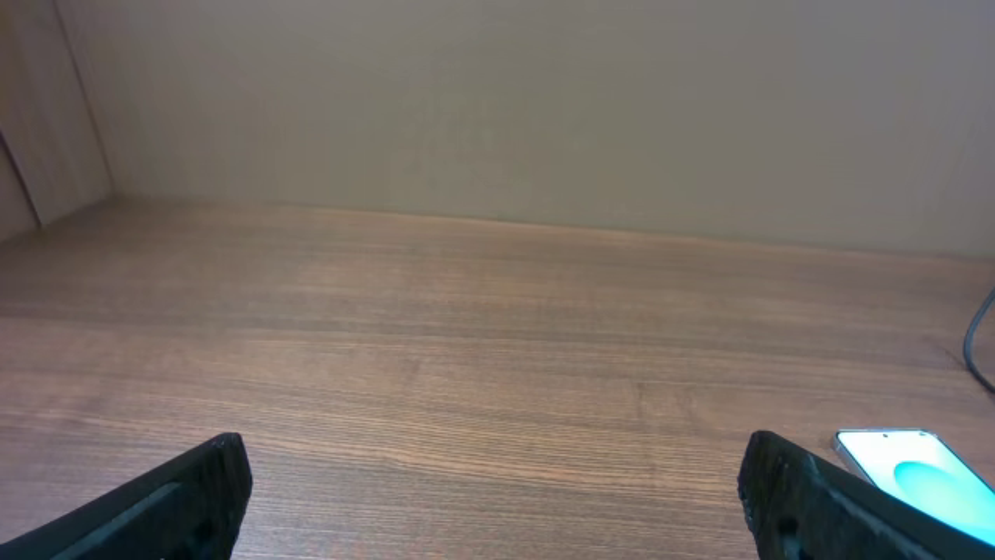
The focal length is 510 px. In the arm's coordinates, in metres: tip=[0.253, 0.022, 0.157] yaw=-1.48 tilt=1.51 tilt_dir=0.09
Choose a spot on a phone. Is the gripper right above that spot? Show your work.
Phone: pixel (904, 459)
Going straight down, the gripper lands: below the image
Offset right in the image: about 0.268 m
Offset up in the image: about 0.154 m
Image right, in the arm's axes = (cos(yaw), sin(yaw)) = (cos(-1.48), sin(-1.48)) = (0.091, -0.996)
Image up, in the arm's axes = (-sin(yaw), cos(yaw)) = (0.996, 0.091)
Move = offset right * image right + offset up * image up = 0.268 * (0.091, -0.996) + 0.154 * (0.996, 0.091) = (0.178, -0.253) m
New position = tip + move = (0.253, 0.022) + (0.178, -0.253) = (0.431, -0.231) m
Distance to move = sqrt(0.178^2 + (-0.253)^2) = 0.309 m
Lined up (within 0.02 m)? 0.309 >= 0.02, so no
